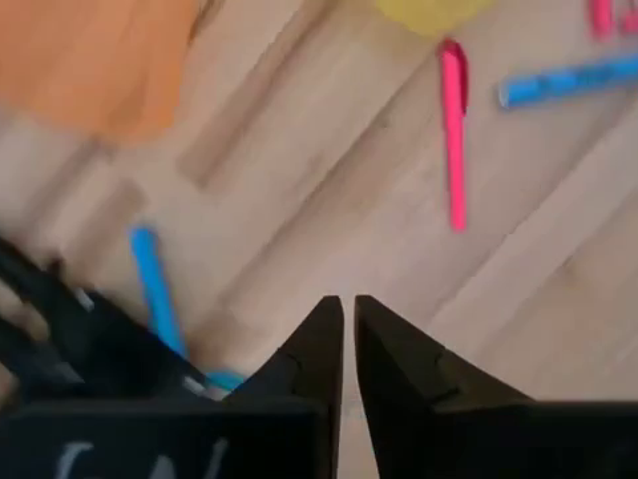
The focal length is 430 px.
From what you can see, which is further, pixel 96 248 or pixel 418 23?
pixel 96 248

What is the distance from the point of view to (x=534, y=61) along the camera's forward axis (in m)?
0.316

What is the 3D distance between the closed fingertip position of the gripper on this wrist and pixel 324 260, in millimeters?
228

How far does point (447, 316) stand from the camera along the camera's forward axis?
345 millimetres

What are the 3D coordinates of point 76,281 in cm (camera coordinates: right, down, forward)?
(-19.5, 3.4, 33.9)

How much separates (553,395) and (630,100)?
23.8 cm

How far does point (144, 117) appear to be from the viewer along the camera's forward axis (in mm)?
319

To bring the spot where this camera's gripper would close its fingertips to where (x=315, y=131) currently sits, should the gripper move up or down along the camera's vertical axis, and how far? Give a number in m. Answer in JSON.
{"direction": "up", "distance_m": 0.101}

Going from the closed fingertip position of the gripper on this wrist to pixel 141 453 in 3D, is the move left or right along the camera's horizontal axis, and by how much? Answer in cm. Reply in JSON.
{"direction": "left", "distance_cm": 2.2}

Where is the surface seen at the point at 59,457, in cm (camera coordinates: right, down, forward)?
(-2.1, 1.7, 3.4)

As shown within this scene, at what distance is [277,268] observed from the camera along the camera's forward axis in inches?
13.32

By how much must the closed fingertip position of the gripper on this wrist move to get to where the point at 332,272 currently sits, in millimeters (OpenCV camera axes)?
(3, 6, 230)

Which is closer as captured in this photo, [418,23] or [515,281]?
[418,23]

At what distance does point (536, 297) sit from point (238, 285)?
0.237 meters

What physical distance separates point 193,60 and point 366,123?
0.135 metres

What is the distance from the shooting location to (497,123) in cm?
32.3

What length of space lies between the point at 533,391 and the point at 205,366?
0.272 m

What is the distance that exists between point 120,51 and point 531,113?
307mm

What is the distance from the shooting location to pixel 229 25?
311 millimetres

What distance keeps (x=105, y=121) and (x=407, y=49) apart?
0.230 metres

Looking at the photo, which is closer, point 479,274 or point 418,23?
point 418,23

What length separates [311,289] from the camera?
0.341 metres

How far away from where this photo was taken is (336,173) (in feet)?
1.075

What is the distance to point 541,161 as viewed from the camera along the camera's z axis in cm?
32.7

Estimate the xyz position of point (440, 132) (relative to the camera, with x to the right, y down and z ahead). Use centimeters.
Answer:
(9.1, -8.0, 32.3)
